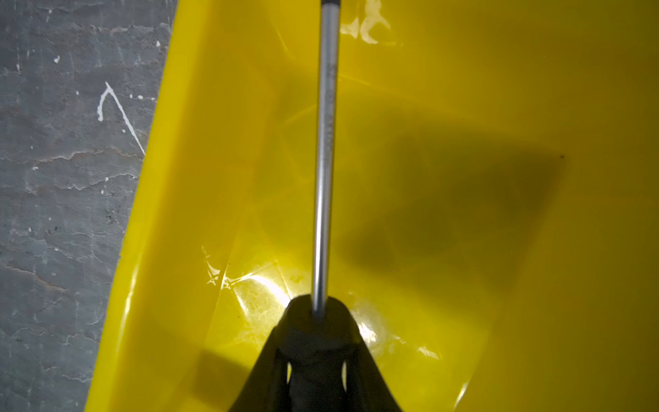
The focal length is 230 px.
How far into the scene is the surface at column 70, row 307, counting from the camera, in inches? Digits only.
7.1
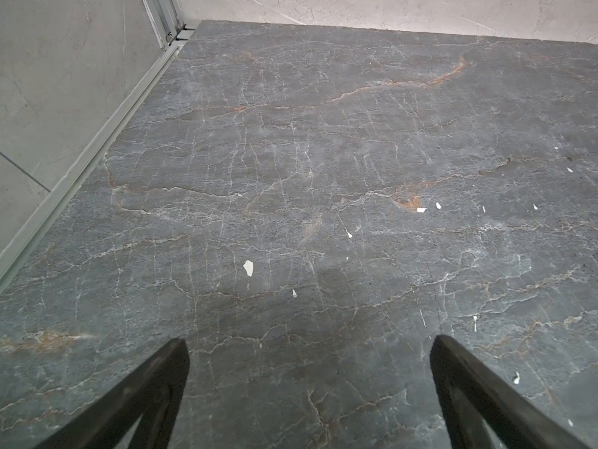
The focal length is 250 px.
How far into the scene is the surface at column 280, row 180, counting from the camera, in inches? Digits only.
7.8
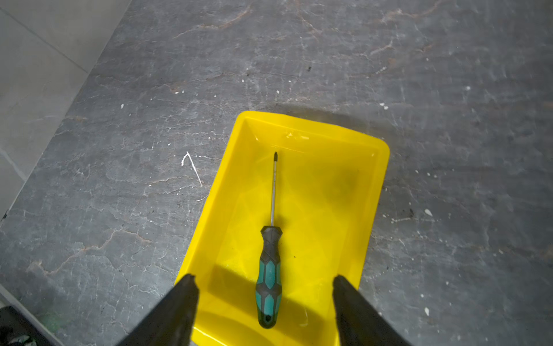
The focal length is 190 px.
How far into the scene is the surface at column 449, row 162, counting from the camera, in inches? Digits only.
10.1
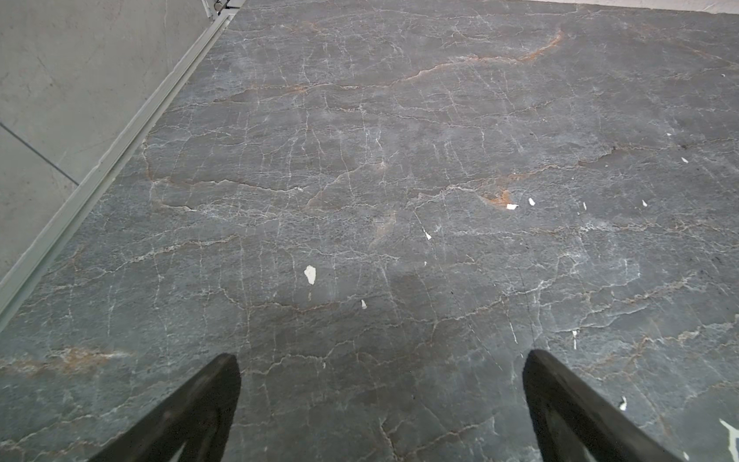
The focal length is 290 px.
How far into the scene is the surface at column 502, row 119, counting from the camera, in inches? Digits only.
8.6
